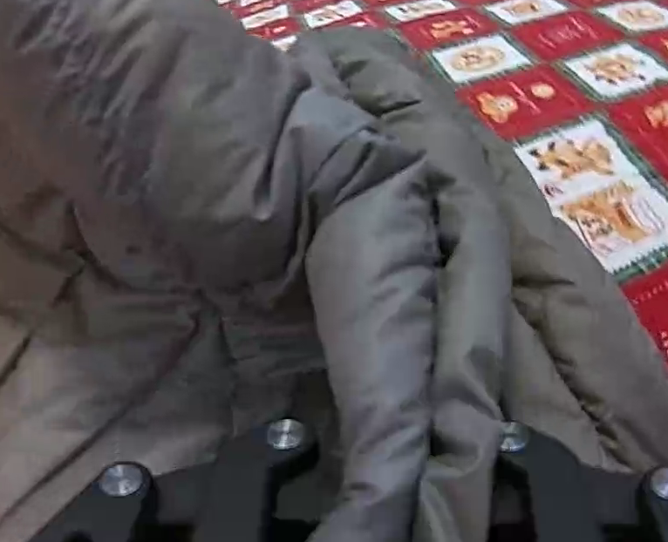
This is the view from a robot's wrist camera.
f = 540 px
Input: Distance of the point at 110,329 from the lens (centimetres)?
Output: roughly 16.3 cm
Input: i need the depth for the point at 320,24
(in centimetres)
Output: roughly 63.3 cm
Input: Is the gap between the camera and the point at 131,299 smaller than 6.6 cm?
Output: nope
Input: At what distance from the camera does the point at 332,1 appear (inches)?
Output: roughly 27.5 in
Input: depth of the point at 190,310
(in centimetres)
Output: roughly 16.0 cm
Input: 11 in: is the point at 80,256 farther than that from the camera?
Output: nope
